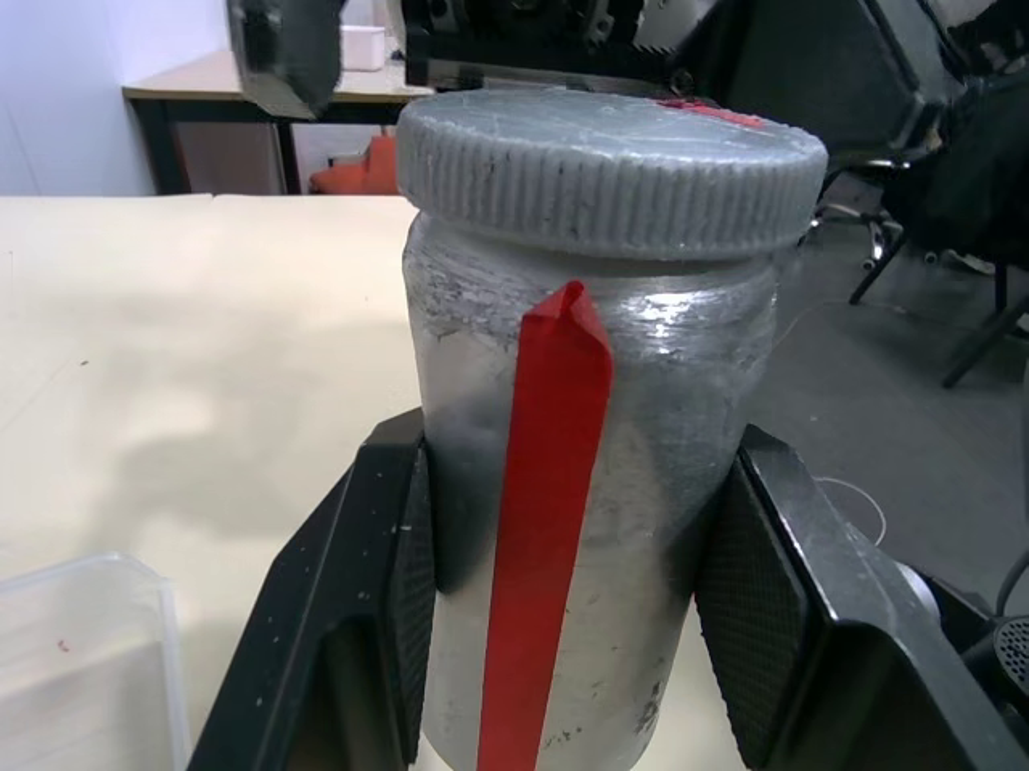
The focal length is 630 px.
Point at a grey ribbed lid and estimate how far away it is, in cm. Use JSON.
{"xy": [605, 175], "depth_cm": 5.6}
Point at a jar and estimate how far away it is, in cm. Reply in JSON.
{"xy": [660, 204], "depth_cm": 5.7}
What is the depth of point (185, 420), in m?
0.349
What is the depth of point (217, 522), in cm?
28.7
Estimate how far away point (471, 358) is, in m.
0.067
